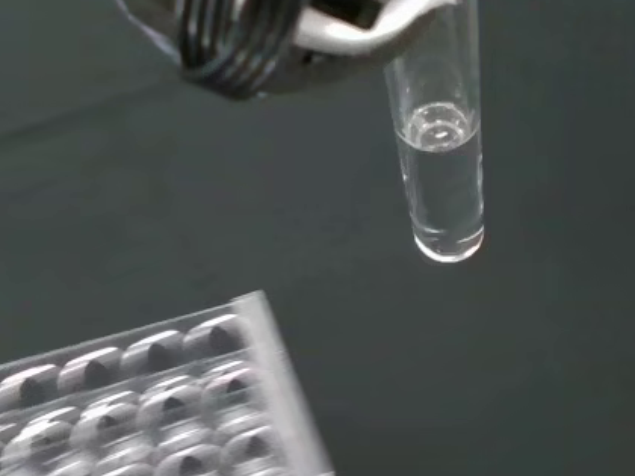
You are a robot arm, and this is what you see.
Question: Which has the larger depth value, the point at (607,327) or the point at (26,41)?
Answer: The point at (26,41) is deeper.

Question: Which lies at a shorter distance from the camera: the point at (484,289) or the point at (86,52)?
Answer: The point at (484,289) is closer.

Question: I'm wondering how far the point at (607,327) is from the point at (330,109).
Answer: About 19.2 centimetres apart.

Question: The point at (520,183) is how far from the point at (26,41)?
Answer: About 30.4 centimetres apart.

